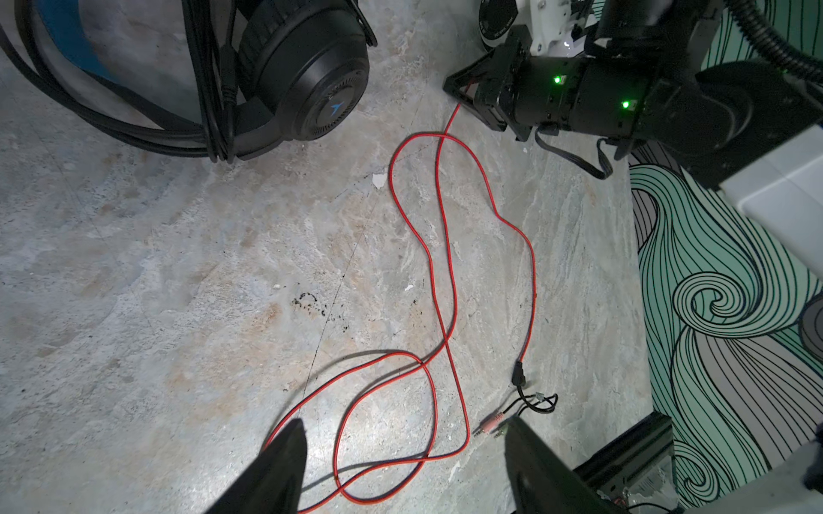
Prompt: Which sideways direction is away from the small white scrap at [378, 177] for the gripper, left or right?
Response: right

Prompt: Which direction on screen, down or up, brings the black headphones at [298, 65] to the small white scrap at [378, 177]?
Response: down

Prompt: After the gripper moves 10 cm in its pointing direction, are the fingertips short of the point level with the black headphones at [298, 65]? (Y/N)
Response: Y

Prompt: As seen in the picture, which way should the gripper move horizontally to make room between itself and the black headphones at [298, 65]?
Response: right

Prompt: If the black headphones at [298, 65] stays put, does the small white scrap at [378, 177] need a nudge closer to the camera or farther from the camera to meet it?
Response: closer

